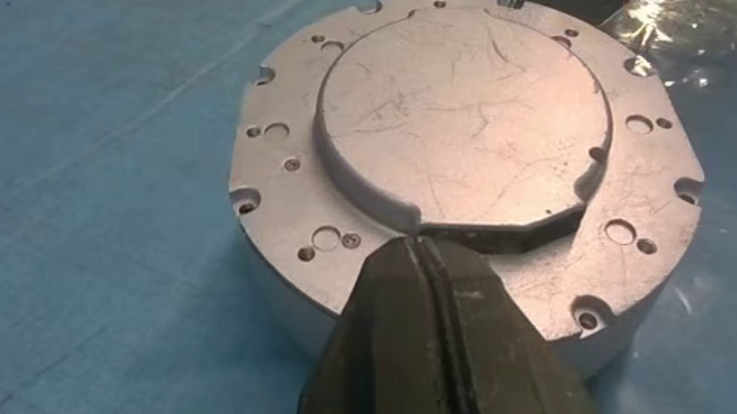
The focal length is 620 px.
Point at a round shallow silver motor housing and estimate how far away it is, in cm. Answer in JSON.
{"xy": [464, 117], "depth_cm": 12.2}
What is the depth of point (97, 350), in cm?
13.6
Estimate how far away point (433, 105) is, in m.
0.124
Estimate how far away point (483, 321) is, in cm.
7.0
